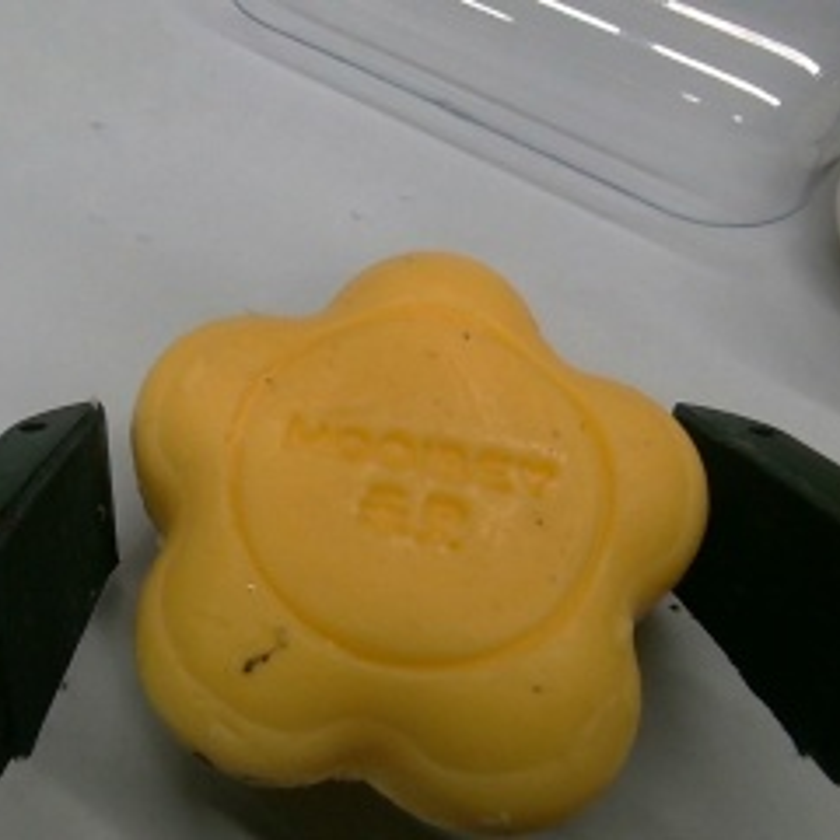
Determine whether the yellow soap at (425, 498) is narrower than 0.08 meters.
1) Yes
2) No
Answer: 1) Yes
How far away does the yellow soap at (425, 498) sit from the point where this was shot?
1) 0.157 meters
2) 0.074 meters
Answer: 2) 0.074 meters
